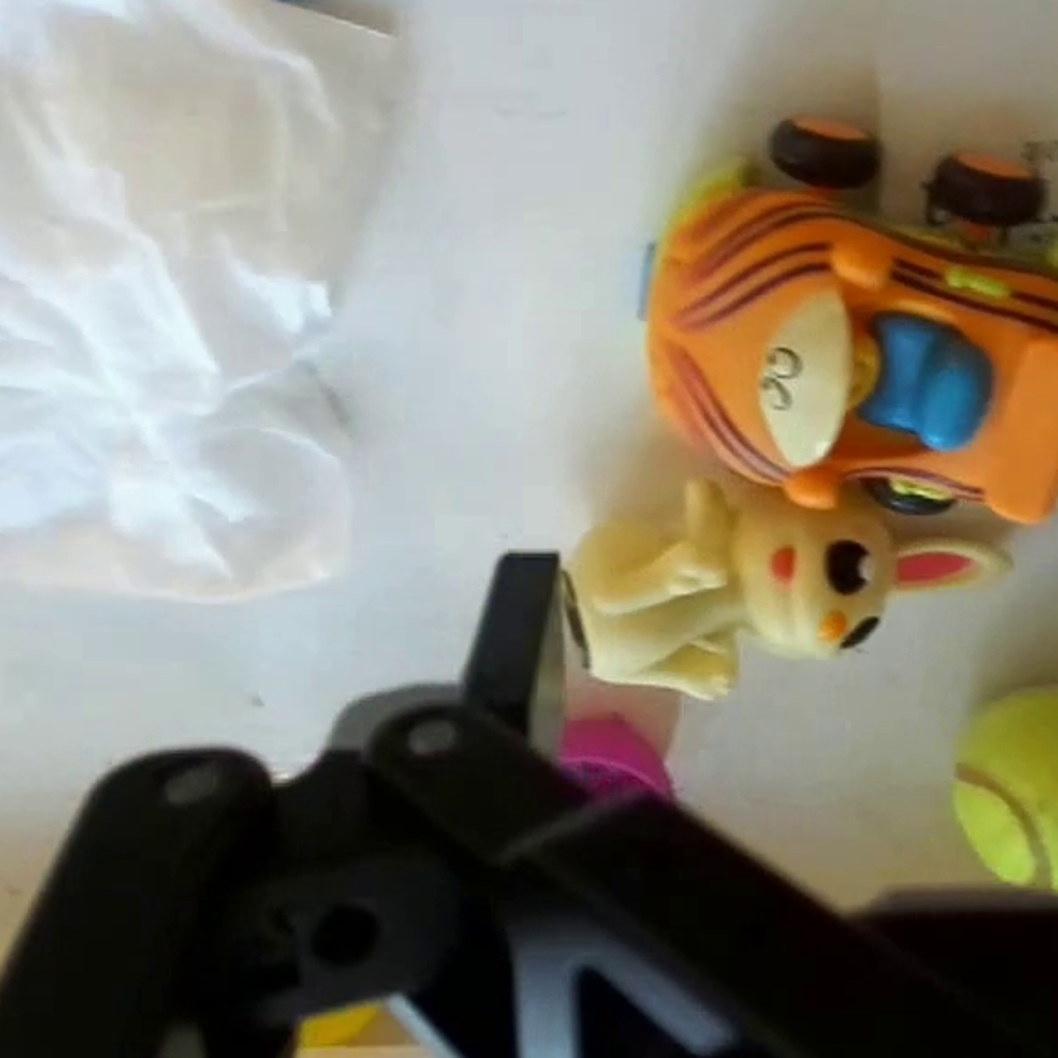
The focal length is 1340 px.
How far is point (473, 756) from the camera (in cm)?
11.1
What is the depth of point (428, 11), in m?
0.35
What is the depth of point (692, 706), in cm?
43.8
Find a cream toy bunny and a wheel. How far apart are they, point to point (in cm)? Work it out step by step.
Cream toy bunny: pixel (780, 571), depth ≈ 37.1 cm
Wheel: pixel (820, 149), depth ≈ 33.9 cm
Offset across the image ≈ 11.0 cm
Depth offset = 37.1 - 33.9 = 3.2 cm
Distance = √(offset across the image² + depth offset²) = √(11.0² + 3.2²) = 11.5 cm
